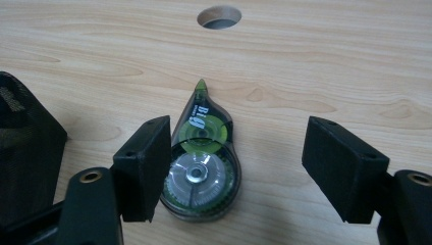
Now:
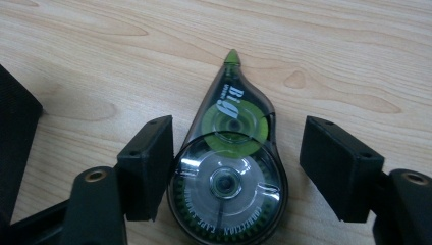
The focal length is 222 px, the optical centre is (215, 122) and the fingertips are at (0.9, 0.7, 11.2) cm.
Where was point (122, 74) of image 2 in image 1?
[124, 104]
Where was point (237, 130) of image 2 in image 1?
[205, 136]
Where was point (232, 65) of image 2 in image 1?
[200, 91]
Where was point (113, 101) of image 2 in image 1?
[118, 125]
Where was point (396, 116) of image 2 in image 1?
[332, 114]
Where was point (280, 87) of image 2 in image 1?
[243, 101]
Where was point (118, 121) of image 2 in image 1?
[123, 139]
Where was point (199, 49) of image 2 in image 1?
[181, 80]
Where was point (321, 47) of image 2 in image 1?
[275, 68]
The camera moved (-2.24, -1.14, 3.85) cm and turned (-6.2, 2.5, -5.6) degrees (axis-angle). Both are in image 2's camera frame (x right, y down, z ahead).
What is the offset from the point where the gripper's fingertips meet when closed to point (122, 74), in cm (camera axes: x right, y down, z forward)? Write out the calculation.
In image 1: (124, 104)
Lens distortion: small
With the camera's turn undone = (124, 104) rotated by (6.2, -2.5, 5.6) degrees = (114, 69)
Disparity in x = 114 − 122 = -8 px, too small to triangulate
Depth ≈ 13.7 cm
Right of the camera = (x − centre x) × depth ÷ focal length = (122 − 215) × 13.7 ÷ 222 = -5.7 cm
Down from the camera = (y − centre y) × depth ÷ focal length = (74 − 122) × 13.7 ÷ 222 = -3.0 cm
Offset = (right, down, depth) − fingertips = (-5.7, -3.0, 13.7) − (0.9, 0.7, 11.2) = (-6.6, -3.7, 2.5) cm
Would closing now pinch that exact spot? no
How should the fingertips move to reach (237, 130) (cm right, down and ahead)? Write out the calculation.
In image 1: (205, 136)
Lens distortion: small
With the camera's turn undone = (205, 136) rotated by (6.2, -2.5, 5.6) degrees = (195, 110)
Disparity in x = 195 − 237 = -42 px
Pixels from centre = 195 − 215 = -20 px
Depth = (focal length × move right − pixels from centre × move ahead) ÷ disparity = (222 × (-2.24) − (-20) × 3.85) ÷ (-42) = (-497.28 − (-77)) ÷ (-42) = -420.28 ÷ (-42) = 10.0 cm
Right of the camera = (x − centre x) × depth ÷ focal length = (237 − 215) × 10.0 ÷ 222 = 1.0 cm
Down from the camera = (y − centre y) × depth ÷ focal length = (130 − 122) × 10.0 ÷ 222 = 0.4 cm
Offset = (right, down, depth) − fingertips = (1.0, 0.4, 10.0) − (0.9, 0.7, 11.2) = (0.1, -0.3, -1.2) cm
Would closing now pinch that exact spot? yes
